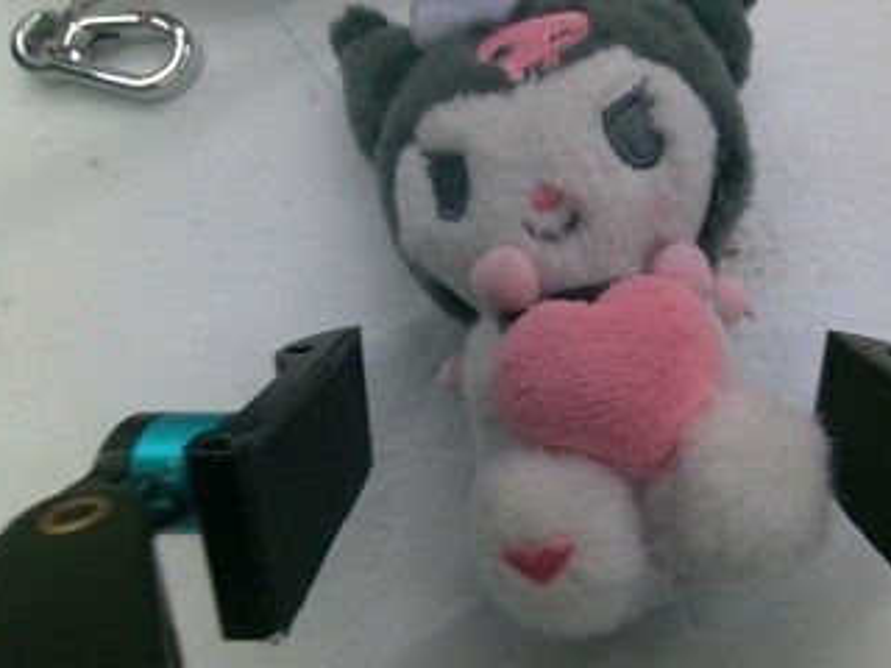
the depth move for the metal clip @ (57, 37) to reach the pink heart @ (611, 363), relative to the camera, is closer
The metal clip @ (57, 37) sits, compared with the pink heart @ (611, 363), to the left in the photo.
depth from camera, the metal clip @ (57, 37) vs the small plush toy @ (547, 109): farther
Toward the metal clip @ (57, 37), the pink heart @ (611, 363) must move in the image in this vertical direction: up.
To reach the small plush toy @ (547, 109), the metal clip @ (57, 37) would have to move horizontally in the image, toward the right.
Vertical direction in the photo, the small plush toy @ (547, 109) to the pink heart @ (611, 363): down.
